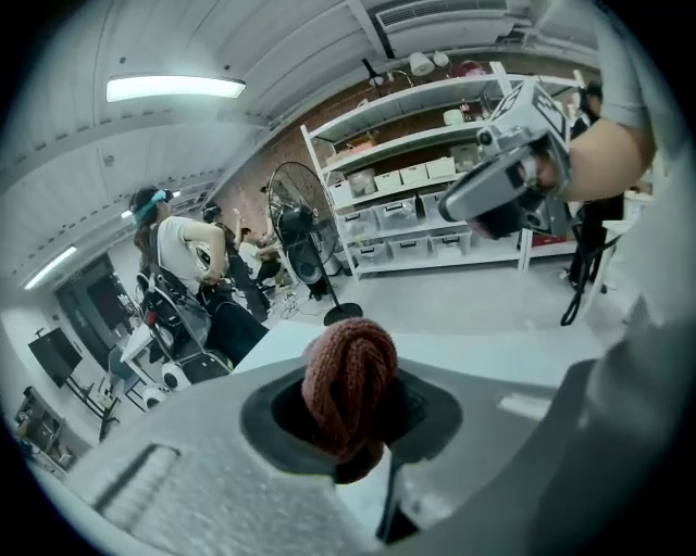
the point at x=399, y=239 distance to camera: 1.75m
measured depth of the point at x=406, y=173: 1.36m
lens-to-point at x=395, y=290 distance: 1.81m
